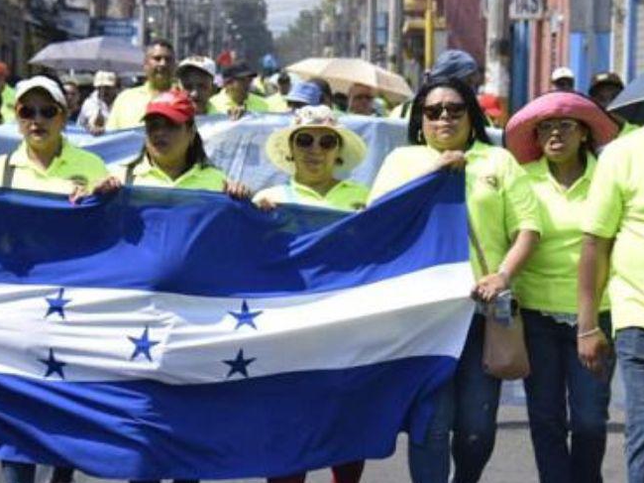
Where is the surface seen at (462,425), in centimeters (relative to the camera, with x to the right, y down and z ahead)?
(56, 74, 898)

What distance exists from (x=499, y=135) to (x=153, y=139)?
562 centimetres

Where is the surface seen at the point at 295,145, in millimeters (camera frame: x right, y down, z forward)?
(-110, -404, 9410)

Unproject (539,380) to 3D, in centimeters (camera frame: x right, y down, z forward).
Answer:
(87, 55, 899)

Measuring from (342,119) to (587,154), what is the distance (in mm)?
5849

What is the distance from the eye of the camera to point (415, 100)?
9201 millimetres

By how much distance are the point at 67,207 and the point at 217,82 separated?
12224 millimetres

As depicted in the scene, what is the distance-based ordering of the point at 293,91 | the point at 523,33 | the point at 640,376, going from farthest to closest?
the point at 523,33 → the point at 293,91 → the point at 640,376

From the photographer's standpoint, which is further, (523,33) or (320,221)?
(523,33)

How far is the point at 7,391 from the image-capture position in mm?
8957

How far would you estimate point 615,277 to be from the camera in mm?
8191

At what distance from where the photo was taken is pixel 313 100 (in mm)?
17071

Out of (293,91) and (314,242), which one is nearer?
(314,242)

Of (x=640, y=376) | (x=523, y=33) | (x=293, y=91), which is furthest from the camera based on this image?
(x=523, y=33)

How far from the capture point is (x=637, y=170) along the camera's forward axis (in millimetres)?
8134

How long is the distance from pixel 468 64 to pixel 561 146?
2.83ft

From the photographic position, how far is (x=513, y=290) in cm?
904

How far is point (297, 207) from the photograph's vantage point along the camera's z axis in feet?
30.0

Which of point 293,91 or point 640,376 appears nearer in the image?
point 640,376

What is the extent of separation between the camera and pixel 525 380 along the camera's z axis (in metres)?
9.02

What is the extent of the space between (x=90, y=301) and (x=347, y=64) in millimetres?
12348

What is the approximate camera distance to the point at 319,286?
9.15 metres

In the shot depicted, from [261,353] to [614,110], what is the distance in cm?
306
